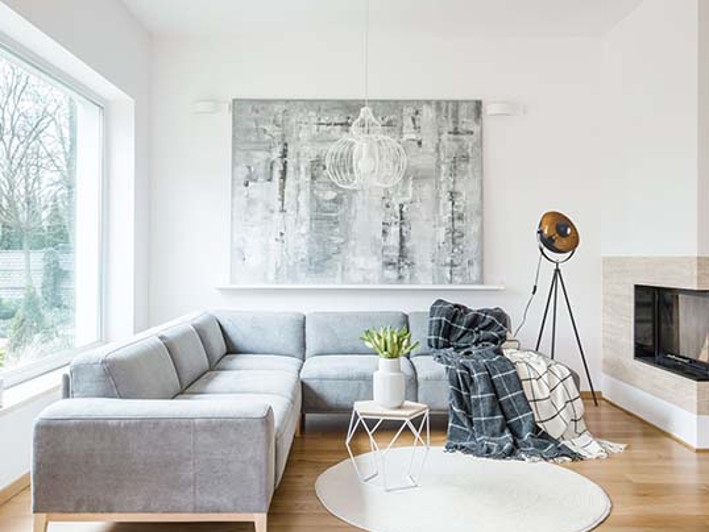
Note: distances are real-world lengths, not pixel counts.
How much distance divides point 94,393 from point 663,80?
396 centimetres

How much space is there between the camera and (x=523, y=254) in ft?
16.4

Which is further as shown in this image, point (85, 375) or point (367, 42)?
point (367, 42)

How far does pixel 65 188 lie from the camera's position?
4.10m

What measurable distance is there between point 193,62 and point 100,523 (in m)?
3.71

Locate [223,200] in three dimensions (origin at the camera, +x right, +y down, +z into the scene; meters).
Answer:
(-1.09, -0.54, 4.99)

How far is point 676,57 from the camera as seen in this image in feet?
12.8

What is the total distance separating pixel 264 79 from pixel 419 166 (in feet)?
4.86

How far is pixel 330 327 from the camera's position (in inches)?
178

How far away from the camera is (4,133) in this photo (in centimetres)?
326

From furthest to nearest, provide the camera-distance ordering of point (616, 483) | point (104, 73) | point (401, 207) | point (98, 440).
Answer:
1. point (401, 207)
2. point (104, 73)
3. point (616, 483)
4. point (98, 440)

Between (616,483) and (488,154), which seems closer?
(616,483)

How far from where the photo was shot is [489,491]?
2.93 meters

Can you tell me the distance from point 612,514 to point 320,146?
338cm

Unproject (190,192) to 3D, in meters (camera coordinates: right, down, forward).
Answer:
(-1.37, -0.61, 5.01)

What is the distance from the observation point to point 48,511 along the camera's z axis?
2.25 m

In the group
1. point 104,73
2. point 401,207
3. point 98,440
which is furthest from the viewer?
point 401,207

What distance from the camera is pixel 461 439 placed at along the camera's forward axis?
368 centimetres

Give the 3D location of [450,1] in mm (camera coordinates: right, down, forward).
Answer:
(685, -1897, 4316)

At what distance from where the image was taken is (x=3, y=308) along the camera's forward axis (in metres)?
3.28

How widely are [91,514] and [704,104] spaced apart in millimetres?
3928

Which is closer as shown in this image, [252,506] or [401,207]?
[252,506]

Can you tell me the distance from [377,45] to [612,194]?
2.26 metres
